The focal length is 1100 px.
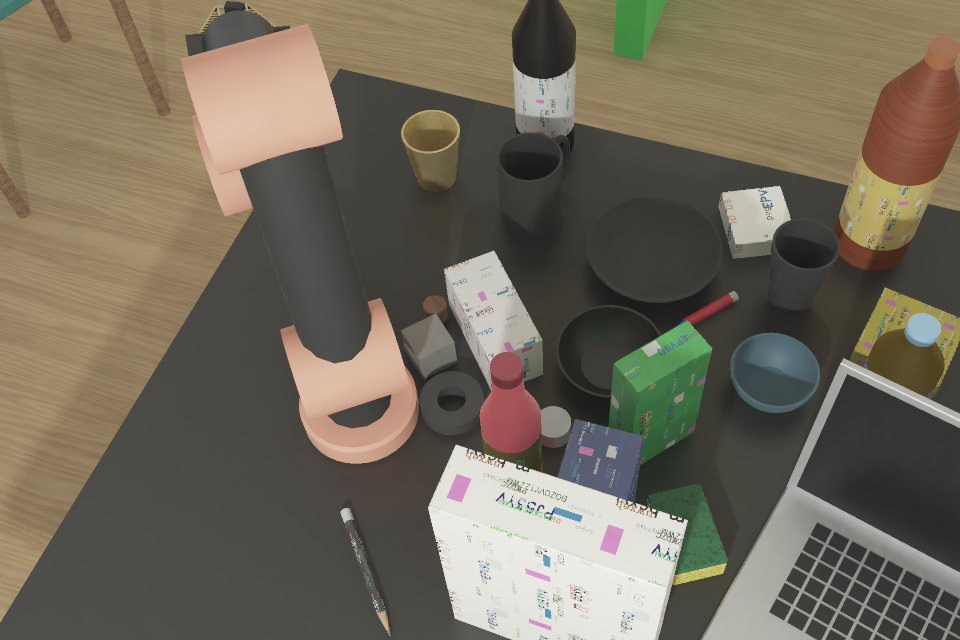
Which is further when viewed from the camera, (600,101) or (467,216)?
(600,101)

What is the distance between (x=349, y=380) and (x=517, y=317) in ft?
0.703

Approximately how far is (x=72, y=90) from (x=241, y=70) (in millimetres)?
1833

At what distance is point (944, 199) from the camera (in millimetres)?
2198

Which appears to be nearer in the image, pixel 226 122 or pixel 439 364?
pixel 226 122

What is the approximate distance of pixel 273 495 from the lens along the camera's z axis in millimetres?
1191

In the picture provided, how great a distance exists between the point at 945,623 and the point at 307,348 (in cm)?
67.7

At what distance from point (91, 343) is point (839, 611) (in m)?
1.549

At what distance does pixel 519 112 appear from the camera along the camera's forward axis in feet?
4.517

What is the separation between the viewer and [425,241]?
1.370 m

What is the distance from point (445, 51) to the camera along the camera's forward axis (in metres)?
2.519

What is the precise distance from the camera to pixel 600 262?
4.316ft

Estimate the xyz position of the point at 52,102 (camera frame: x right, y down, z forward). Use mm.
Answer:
(-976, -497, 2504)

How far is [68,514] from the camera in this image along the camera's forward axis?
1.193 m

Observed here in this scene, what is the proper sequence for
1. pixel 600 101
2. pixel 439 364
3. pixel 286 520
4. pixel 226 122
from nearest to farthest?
pixel 226 122
pixel 286 520
pixel 439 364
pixel 600 101

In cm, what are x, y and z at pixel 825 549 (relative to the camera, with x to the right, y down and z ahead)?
(34.9, 23.2, 110.7)

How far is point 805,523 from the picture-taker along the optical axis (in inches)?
44.27
